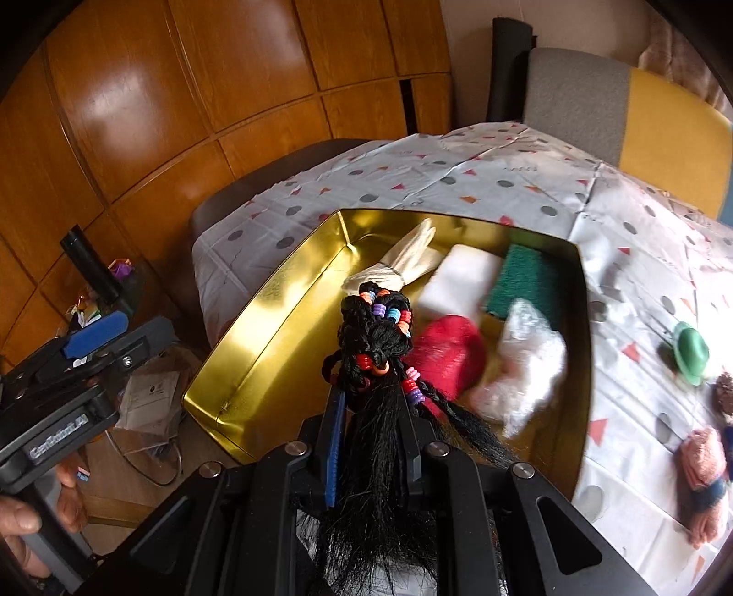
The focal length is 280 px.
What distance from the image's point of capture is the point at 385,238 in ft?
1.086

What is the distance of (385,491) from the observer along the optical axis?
83 mm

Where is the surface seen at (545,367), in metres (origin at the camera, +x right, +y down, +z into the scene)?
(0.117, 0.030, 0.153)

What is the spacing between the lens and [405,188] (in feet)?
1.407

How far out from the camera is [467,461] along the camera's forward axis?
0.070 m

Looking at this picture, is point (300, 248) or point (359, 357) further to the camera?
point (300, 248)

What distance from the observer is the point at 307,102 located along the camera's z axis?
0.732m

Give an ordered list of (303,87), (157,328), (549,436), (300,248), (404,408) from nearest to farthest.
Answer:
(404,408)
(157,328)
(549,436)
(300,248)
(303,87)

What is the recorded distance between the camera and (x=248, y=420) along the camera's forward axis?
0.223 meters

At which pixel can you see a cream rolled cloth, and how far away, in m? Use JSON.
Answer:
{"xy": [408, 266], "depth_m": 0.259}

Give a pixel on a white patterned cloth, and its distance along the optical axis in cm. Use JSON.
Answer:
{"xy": [504, 184], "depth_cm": 39.1}

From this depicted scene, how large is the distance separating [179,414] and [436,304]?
677 mm

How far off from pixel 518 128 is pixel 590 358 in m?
0.791

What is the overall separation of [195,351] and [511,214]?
2.656ft

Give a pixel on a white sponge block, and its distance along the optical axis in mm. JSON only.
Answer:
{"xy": [463, 284], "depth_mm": 238}

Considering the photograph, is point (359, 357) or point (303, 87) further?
point (303, 87)

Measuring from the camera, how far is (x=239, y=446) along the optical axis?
0.207 meters

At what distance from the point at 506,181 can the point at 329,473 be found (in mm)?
500

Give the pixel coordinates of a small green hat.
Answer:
(692, 353)

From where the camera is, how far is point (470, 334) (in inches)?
7.74

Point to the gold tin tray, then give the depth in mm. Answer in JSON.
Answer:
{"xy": [257, 349], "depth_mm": 260}

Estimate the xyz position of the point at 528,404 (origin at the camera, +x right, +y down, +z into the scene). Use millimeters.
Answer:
(100, 51, 145)
